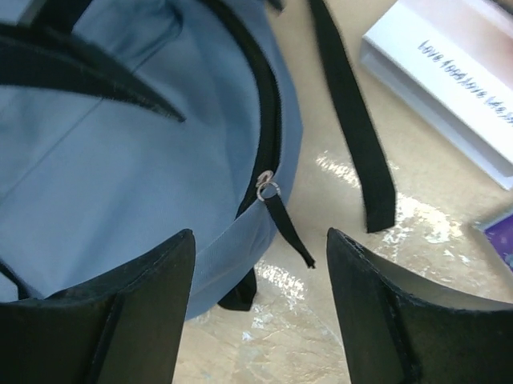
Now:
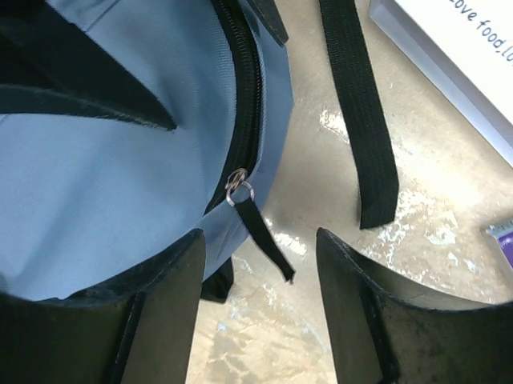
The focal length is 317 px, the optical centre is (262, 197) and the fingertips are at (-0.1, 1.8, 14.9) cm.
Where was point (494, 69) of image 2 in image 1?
[459, 94]
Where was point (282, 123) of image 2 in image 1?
[297, 139]
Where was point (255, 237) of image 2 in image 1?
[282, 231]
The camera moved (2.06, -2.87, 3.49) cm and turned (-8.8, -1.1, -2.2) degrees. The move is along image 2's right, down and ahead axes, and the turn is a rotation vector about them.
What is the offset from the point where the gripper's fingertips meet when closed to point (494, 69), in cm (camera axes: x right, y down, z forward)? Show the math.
Same point in image 1: (459, 94)
Lens distortion: small
Without the rotation = (459, 94) rotated by (8.8, 1.1, 2.2) degrees = (486, 44)
Parallax in y = 44 − 69 = -25 px
Pixels from centre = 44 − 197 = -153 px
Depth = (focal length × move down − pixels from centre × move ahead) ÷ parallax = (317 × (-2.87) − (-153) × 3.49) ÷ (-25) = (-909.79 − (-533.97)) ÷ (-25) = -375.82 ÷ (-25) = 15.0 cm
Right of the camera ≈ 11.1 cm
Down from the camera ≈ -6.2 cm
From the fingertips = (right, down, depth) − fingertips = (11.1, -6.2, 15.0) − (-0.1, 1.8, 14.9) = (11.2, -8.0, 0.1) cm
Between the fingers? no
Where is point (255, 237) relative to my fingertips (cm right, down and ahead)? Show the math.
Same point in image 1: (282, 231)
Lens distortion: small
Without the rotation = (282, 231) rotated by (8.8, 1.1, 2.2) degrees = (288, 183)
Parallax in y = 183 − 237 = -54 px
Pixels from centre = 183 − 197 = -14 px
Depth = (focal length × move down − pixels from centre × move ahead) ÷ parallax = (317 × (-2.87) − (-14) × 3.49) ÷ (-54) = (-909.79 − (-48.86)) ÷ (-54) = -860.93 ÷ (-54) = 15.9 cm
Right of the camera = (x − centre x) × depth ÷ focal length = (255 − 262) × 15.9 ÷ 317 = -0.4 cm
Down from the camera = (y − centre y) × depth ÷ focal length = (237 − 197) × 15.9 ÷ 317 = 2.0 cm
From the fingertips = (right, down, depth) − fingertips = (-0.4, 2.0, 15.9) − (-0.1, 1.8, 14.9) = (-0.3, 0.2, 1.0) cm
Between the fingers? yes
